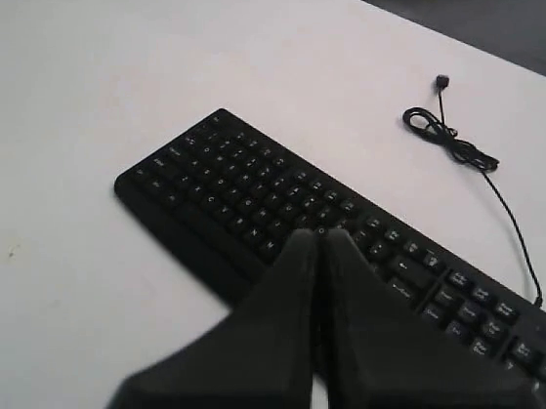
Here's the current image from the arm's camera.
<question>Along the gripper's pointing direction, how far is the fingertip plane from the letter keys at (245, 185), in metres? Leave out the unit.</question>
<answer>0.306</answer>
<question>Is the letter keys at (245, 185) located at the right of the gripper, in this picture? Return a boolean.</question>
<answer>false</answer>
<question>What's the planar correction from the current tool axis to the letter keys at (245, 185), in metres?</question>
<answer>0.059 left and 0.108 down</answer>
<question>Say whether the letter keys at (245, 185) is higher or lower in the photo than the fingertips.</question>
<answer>higher</answer>
